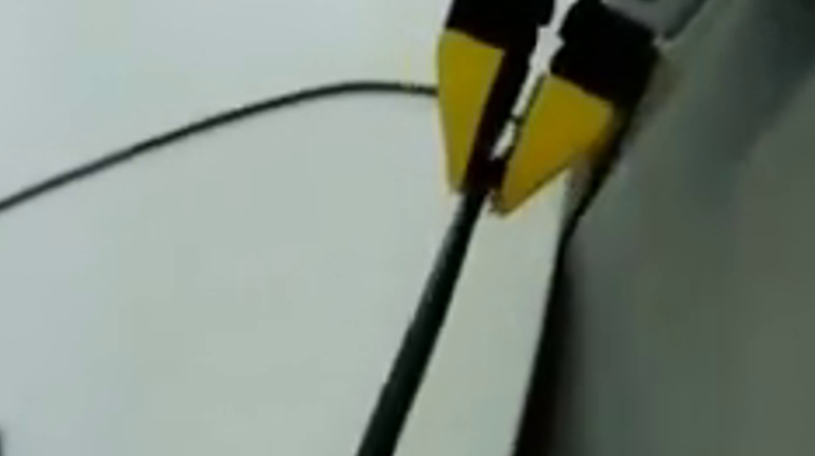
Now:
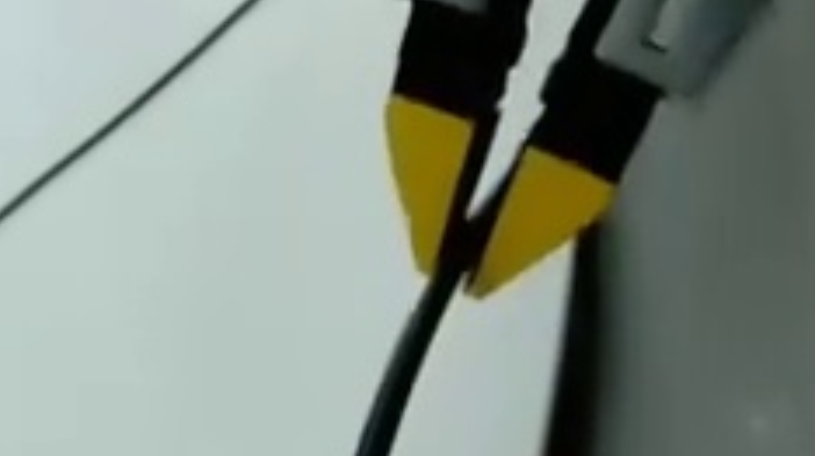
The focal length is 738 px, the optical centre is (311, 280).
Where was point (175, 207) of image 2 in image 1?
[138, 238]
